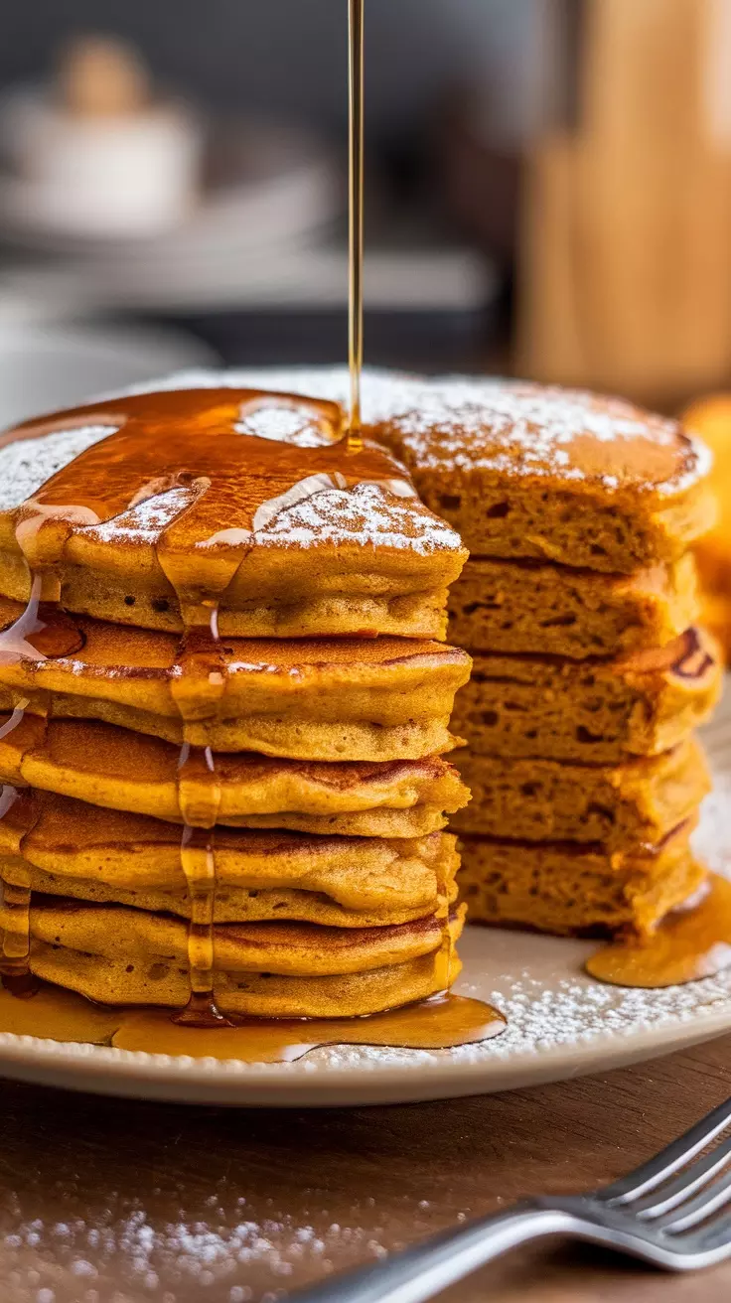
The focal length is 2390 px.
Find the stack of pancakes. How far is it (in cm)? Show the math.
Position in the image: (567, 642)
Edges: (520, 383), (614, 931)
Size in the image = √((614 − 520)² + (931 − 383)²) = 556 px
Actual size ≈ 8.7 cm
Depth = focal length × actual size ÷ size in the image = 2390 × 8.7 ÷ 556 = 37.4 cm
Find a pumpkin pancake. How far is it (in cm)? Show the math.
Position in the image: (525, 462)
Edges: (158, 383), (713, 520)
Size in the image = √((713 − 158)² + (520 − 383)²) = 572 px
Actual size ≈ 8.8 cm
Depth = focal length × actual size ÷ size in the image = 2390 × 8.8 ÷ 572 = 36.8 cm
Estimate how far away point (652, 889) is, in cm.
37.5
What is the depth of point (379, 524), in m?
0.328
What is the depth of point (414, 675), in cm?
32.4
